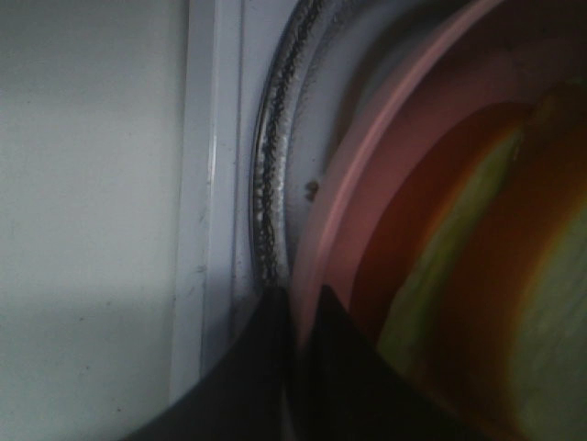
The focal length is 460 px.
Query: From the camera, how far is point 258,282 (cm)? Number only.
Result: 13.2
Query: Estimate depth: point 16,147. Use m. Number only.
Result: 0.151
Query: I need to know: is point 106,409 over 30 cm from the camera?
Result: no
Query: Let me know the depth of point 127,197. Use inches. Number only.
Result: 6.6
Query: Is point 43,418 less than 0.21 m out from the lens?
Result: yes
